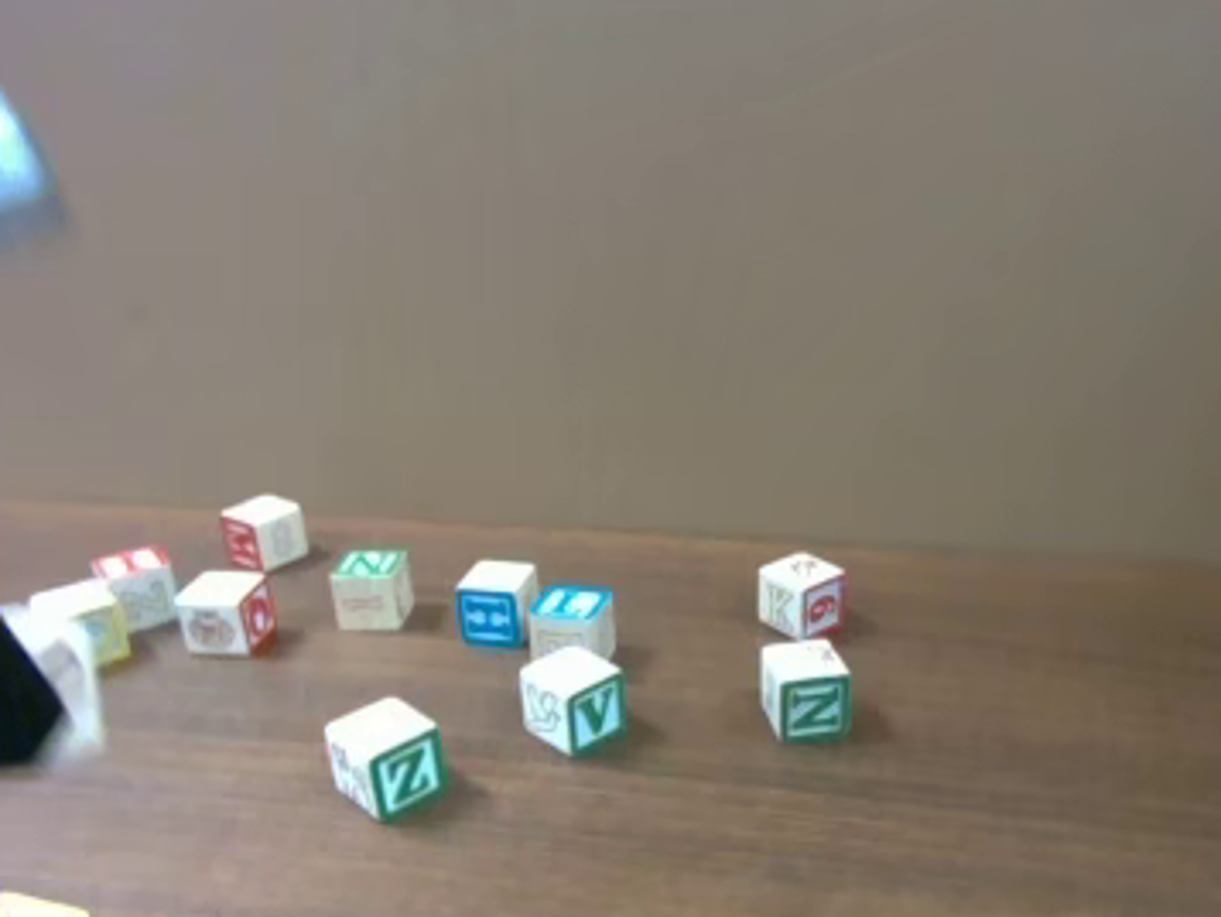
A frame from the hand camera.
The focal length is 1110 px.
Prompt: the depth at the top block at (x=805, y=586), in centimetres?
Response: It's about 52.4 centimetres away.

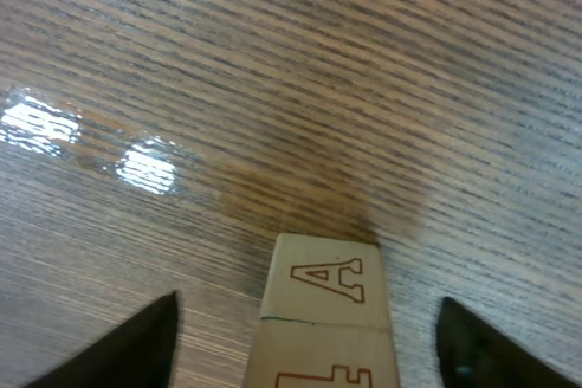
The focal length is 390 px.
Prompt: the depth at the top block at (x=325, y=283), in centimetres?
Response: It's about 9.3 centimetres away.

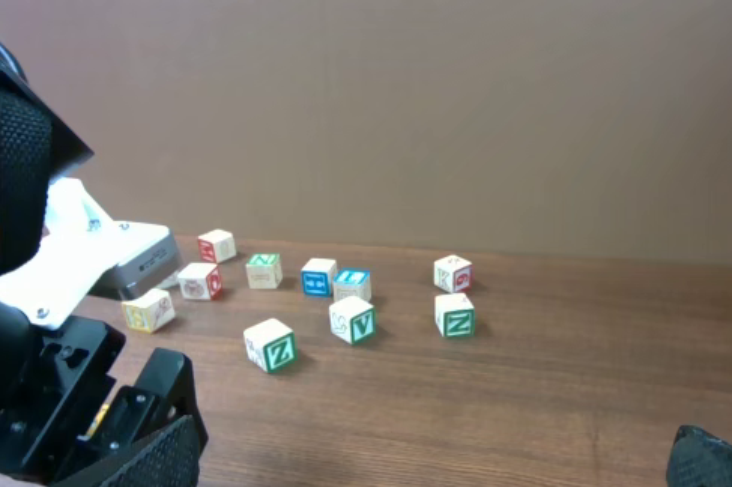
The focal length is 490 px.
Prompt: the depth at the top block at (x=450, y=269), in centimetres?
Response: It's about 52.6 centimetres away.

